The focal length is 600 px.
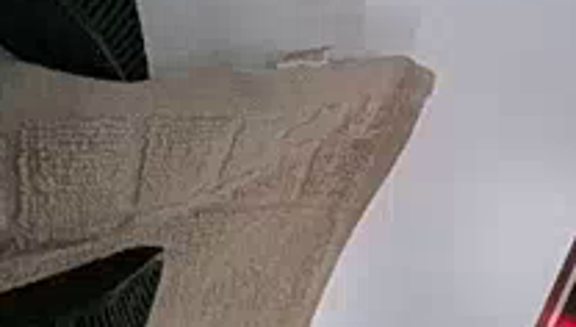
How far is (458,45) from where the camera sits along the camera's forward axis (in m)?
0.297

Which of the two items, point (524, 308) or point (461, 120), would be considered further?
point (524, 308)

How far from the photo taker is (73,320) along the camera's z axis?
19.0 cm

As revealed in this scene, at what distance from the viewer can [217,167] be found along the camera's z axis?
0.227 metres

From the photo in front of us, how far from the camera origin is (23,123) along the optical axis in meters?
0.186

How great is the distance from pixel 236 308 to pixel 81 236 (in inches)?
3.71

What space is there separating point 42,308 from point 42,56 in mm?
77

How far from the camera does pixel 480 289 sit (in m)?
0.420

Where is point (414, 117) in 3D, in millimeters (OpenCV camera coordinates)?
(60, -22, 279)

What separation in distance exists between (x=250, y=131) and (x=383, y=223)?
0.413 feet

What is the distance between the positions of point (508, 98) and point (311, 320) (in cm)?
17.0

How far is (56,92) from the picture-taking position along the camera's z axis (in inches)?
7.42

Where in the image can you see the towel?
(247,173)

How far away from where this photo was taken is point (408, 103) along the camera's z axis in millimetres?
272

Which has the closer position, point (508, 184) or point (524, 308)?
point (508, 184)

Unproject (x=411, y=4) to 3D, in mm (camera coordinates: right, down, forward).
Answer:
(57, -73, 269)

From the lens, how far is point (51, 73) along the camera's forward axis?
0.191 m

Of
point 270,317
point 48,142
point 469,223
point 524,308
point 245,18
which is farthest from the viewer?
point 524,308
